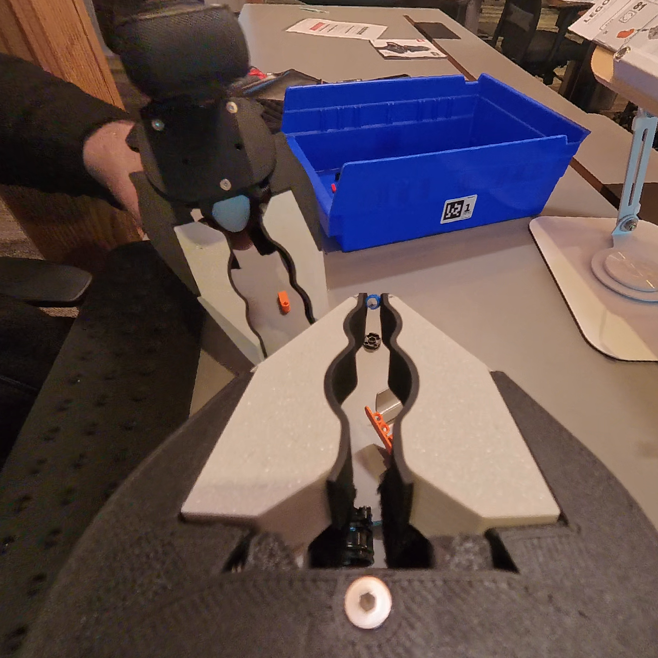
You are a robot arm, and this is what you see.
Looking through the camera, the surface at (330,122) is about 510 mm away.
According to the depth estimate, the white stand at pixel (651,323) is 332 mm from the camera.
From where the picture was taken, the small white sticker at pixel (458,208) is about 420 mm away.
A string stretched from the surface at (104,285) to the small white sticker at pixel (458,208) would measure 356 mm.
